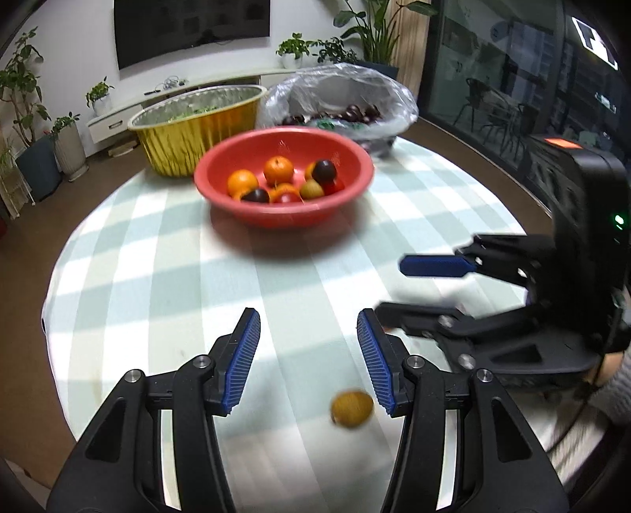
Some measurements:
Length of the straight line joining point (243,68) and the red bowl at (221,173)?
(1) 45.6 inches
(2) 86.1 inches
(2) 86.1 inches
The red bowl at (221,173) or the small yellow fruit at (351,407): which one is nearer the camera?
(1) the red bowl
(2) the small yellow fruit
(2) the small yellow fruit
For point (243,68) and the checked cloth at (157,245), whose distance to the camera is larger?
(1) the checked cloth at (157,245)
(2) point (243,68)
(2) point (243,68)
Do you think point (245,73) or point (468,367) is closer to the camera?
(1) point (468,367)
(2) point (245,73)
(1) point (468,367)
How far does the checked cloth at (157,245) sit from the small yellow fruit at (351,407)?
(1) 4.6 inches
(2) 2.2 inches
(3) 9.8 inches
(3) 9.8 inches
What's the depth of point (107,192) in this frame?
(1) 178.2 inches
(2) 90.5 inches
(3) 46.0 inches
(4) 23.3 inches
(3) 46.0 inches
